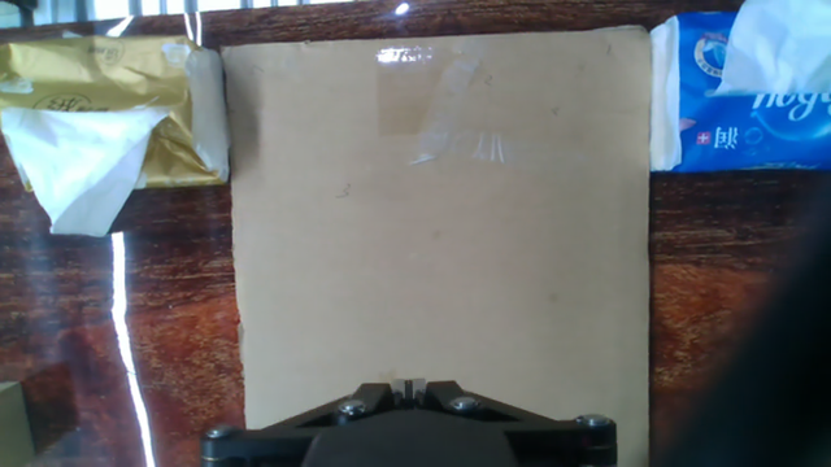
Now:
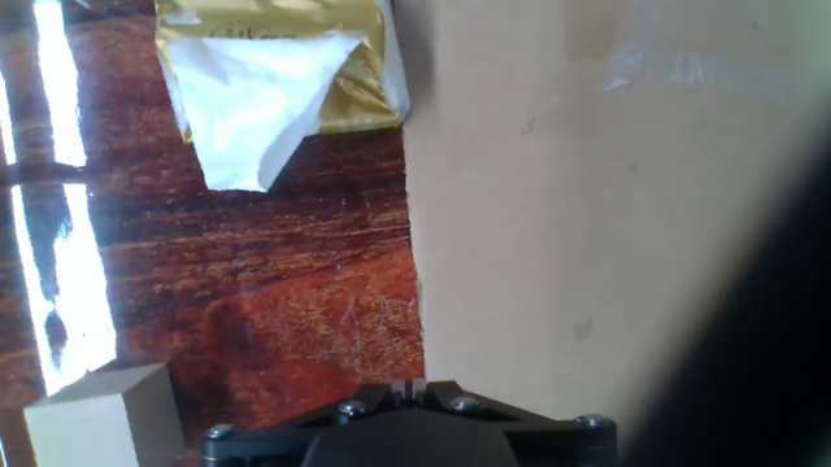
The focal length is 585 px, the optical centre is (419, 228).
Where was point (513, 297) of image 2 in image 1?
[325, 345]
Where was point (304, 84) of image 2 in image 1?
[118, 151]
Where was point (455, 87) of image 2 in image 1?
[278, 151]
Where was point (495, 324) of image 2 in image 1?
[307, 368]
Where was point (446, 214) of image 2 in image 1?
[267, 266]
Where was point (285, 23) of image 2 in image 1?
[107, 95]
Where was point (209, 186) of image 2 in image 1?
[53, 229]
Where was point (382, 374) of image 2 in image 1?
[208, 406]
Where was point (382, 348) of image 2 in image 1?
[209, 383]
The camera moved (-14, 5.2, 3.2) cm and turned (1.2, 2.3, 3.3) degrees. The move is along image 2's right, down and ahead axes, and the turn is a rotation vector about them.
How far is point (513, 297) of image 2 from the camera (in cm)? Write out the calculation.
Same point in image 1: (325, 345)
Lens distortion: small
Without the rotation = (325, 345) rotated by (-1.2, -2.3, -3.3) degrees = (308, 365)
Disparity in x = 308 - 513 = -205 px
Pixels from centre = 308 - 419 = -111 px
Depth = (focal length × move right - pixels from centre × move ahead) / disparity = (585 × (-14) - (-111) × 3.2) / (-205) = (-8190 - (-355.2)) / (-205) = -7834.8 / (-205) = 38.2 cm
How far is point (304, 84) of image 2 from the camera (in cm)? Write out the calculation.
Same point in image 1: (118, 151)
Lens distortion: small
Without the rotation = (118, 151) rotated by (-1.2, -2.3, -3.3) degrees = (85, 180)
Disparity in x = 85 - 304 = -219 px
Pixels from centre = 85 - 419 = -334 px
Depth = (focal length × move right - pixels from centre × move ahead) / disparity = (585 × (-14) - (-334) × 3.2) / (-219) = (-8190 - (-1068.8)) / (-219) = -7121.2 / (-219) = 32.5 cm
